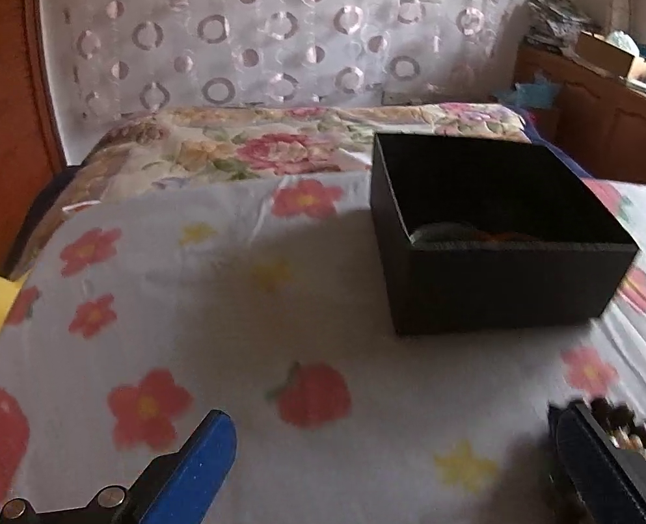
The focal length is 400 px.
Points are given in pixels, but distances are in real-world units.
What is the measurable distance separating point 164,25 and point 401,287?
195.0cm

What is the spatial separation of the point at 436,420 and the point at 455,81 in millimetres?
2103

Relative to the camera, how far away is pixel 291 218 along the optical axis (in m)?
0.275

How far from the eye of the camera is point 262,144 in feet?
3.411

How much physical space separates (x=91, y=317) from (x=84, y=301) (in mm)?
18

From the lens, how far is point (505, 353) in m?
0.180

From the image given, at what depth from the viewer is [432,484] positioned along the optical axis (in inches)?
5.24

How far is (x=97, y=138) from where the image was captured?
1.801 meters

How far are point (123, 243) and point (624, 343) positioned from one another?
33.2cm

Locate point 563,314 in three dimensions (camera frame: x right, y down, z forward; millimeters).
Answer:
(127, 26, 183)

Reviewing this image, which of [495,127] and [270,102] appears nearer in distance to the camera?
[495,127]

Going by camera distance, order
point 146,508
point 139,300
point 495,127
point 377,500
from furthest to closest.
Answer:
1. point 495,127
2. point 139,300
3. point 377,500
4. point 146,508

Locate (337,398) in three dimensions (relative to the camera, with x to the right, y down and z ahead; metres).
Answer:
(0.005, 0.059, 0.167)

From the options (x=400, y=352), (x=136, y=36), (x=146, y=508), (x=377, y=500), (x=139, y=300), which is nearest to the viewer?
(x=146, y=508)

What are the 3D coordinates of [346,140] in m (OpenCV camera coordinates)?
(0.055, -0.328, 1.048)

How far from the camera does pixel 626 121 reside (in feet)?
3.914

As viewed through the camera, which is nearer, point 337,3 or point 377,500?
point 377,500

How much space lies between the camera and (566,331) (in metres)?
0.188

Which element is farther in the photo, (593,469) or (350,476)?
(350,476)

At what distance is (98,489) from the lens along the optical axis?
0.432ft

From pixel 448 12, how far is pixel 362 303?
6.556 ft

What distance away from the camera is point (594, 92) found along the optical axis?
4.386 ft

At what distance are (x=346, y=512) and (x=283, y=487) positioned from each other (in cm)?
2.6
